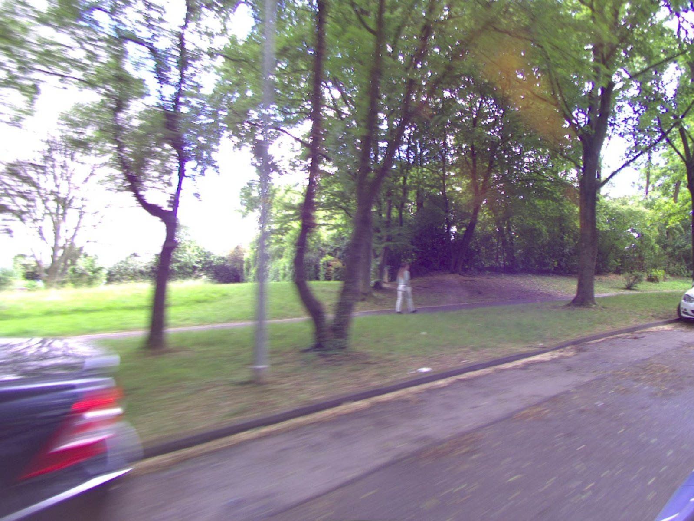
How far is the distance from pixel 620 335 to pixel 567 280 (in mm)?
18887

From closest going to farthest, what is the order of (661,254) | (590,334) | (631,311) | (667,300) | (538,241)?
(590,334)
(631,311)
(667,300)
(538,241)
(661,254)

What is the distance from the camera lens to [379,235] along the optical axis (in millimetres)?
20382

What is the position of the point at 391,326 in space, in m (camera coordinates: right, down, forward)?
(0.93, 1.32, 9.00)

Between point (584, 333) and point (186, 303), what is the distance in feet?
37.5

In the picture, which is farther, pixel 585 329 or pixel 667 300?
pixel 667 300

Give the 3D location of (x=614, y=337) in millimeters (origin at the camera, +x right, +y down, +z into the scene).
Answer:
(5415, 1487, 8535)

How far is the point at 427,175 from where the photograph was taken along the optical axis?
27.5 m

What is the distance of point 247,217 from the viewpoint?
22.7m

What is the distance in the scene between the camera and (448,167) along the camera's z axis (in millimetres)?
27338

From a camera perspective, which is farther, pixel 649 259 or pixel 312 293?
pixel 649 259

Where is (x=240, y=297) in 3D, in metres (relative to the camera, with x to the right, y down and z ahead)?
(-3.76, 1.26, 15.33)

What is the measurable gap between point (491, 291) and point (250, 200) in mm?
12914

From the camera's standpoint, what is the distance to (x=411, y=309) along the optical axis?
14.0 m

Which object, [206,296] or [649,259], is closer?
[206,296]

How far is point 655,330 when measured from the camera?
927cm

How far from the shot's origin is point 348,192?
21754mm

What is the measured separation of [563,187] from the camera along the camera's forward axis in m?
23.1

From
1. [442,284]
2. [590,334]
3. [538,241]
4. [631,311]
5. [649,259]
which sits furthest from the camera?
[649,259]

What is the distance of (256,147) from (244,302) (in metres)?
10.2

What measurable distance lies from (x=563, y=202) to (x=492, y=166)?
188 inches

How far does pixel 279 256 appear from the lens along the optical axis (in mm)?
35362

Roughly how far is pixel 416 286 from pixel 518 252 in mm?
13879
